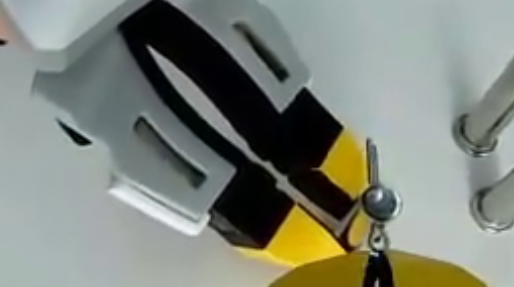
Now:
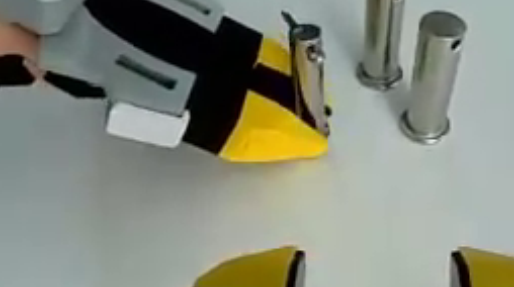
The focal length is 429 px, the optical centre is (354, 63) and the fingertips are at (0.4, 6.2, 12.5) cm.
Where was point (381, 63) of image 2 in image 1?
[484, 130]
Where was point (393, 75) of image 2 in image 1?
[488, 146]
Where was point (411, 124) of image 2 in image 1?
[483, 206]
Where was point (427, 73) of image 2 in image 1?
out of view
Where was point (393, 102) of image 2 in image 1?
[476, 174]
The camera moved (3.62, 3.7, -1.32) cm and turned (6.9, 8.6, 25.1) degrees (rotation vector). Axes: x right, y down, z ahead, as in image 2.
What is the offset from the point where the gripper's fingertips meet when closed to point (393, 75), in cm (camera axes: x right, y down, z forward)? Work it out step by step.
Same point in image 1: (488, 146)
Lens distortion: small
Corrected for the turn = (488, 146) rotated by (-6.9, -8.6, -25.1) degrees = (457, 144)
Parallax in y = 144 - 75 = 69 px
Pixels from centre = 144 - 63 = 81 px
Depth = (focal length · move down - pixels from centre · move ahead) / parallax = (429 · 3.7 - 81 · (-1.32)) / 69 = (1587.3 - (-106.92)) / 69 = 1694.22 / 69 = 24.6 cm
Right of the camera = (x - centre x) · depth / focal length = (393 - 354) · 24.6 / 429 = 2.2 cm
Down from the camera = (y - centre y) · depth / focal length = (75 - 63) · 24.6 / 429 = 0.7 cm
From the fingertips = (right, down, depth) - fingertips = (2.2, 0.7, 24.6) - (0.4, 6.2, 12.5) = (1.8, -5.5, 12.1) cm
Would the fingertips close on that exact spot? no
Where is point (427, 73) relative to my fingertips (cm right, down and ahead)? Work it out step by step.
Same point in image 1: out of view, so can't triangulate
Depth by eye ≈ 18.7 cm
Right of the camera = (x - centre x) · depth / focal length = (427 - 354) · 18.7 / 429 = 3.2 cm
Down from the camera = (y - centre y) · depth / focal length = (73 - 63) · 18.7 / 429 = 0.4 cm
From the fingertips = (right, down, depth) - fingertips = (3.2, 0.4, 18.7) - (0.4, 6.2, 12.5) = (2.8, -5.8, 6.2) cm
Would the fingertips close on that exact spot? no
